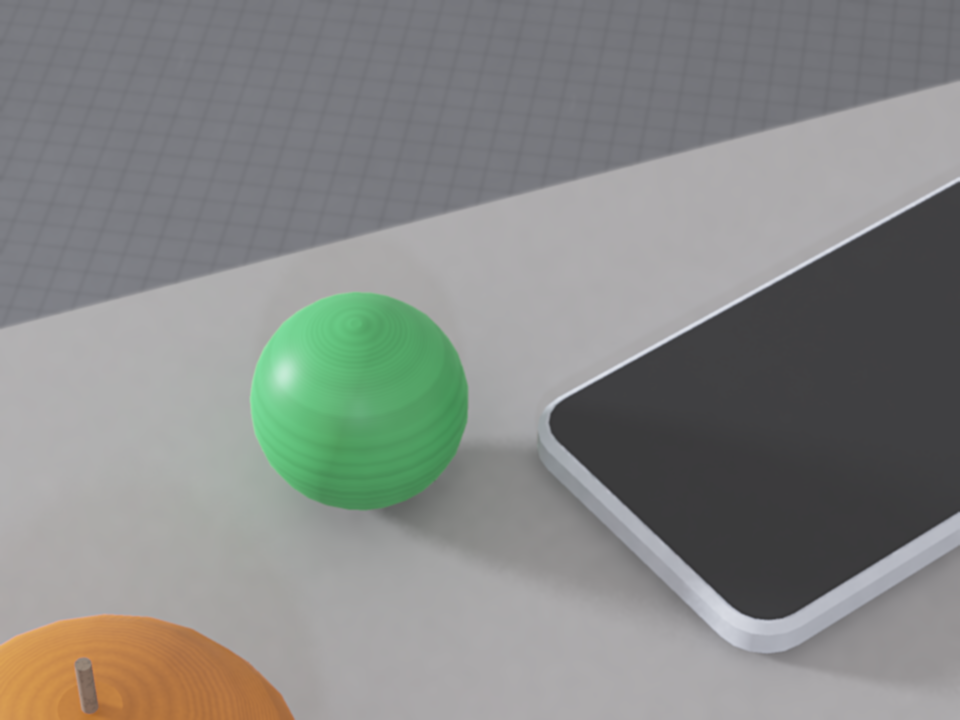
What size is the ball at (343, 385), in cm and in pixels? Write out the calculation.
Physical size: about 3.9 cm
Edge pixels: (282, 324), (436, 478)
Apparent size = sqrt((436 - 282)^2 + (478 - 324)^2) = 218 px
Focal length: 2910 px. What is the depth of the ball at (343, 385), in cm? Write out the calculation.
Depth = focal length * physical size / apparent size = 2910 * 3.9 / 218 = 52.1 cm
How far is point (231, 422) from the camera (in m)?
0.56
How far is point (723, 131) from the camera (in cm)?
220.9
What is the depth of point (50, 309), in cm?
207.7
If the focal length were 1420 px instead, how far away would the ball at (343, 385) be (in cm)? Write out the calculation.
Depth = focal length * physical size / apparent size = 1420 * 3.9 / 218 = 25.4 cm
